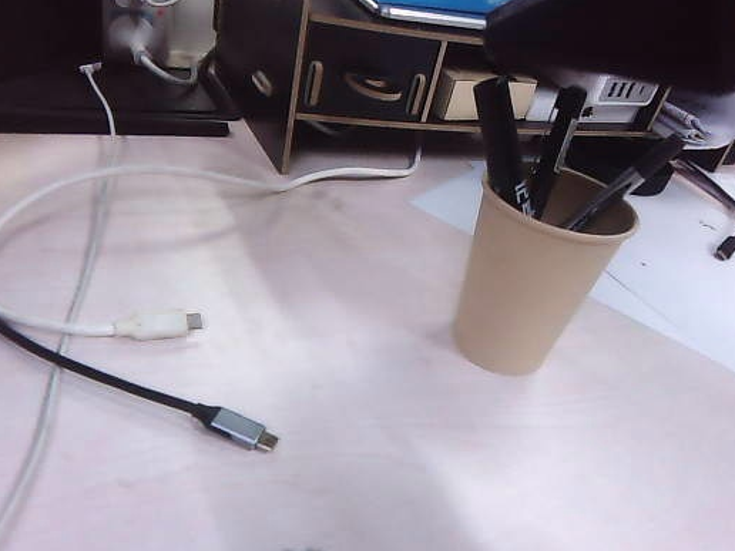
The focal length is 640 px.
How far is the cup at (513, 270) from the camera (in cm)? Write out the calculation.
Physical size: about 11.0 cm
Edges: (458, 349), (582, 174)
Size in the image = sqrt((582 - 458)^2 + (349 - 174)^2) = 214 px
Distance = focal length * physical size / size in the image = 640 * 11.0 / 214 = 32.9 cm
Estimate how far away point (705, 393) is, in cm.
36.6
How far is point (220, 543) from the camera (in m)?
0.23
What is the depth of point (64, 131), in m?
0.45
